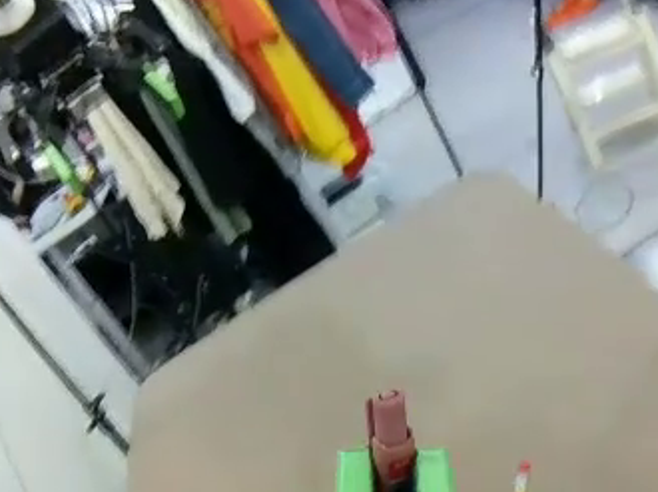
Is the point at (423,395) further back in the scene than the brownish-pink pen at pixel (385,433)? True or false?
True
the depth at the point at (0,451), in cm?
About 152.9 centimetres
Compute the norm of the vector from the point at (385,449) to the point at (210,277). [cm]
About 316.4 centimetres
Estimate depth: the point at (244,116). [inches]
About 74.7 inches
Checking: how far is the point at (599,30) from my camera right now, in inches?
About 104.5 inches
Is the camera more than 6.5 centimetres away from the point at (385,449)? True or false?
True
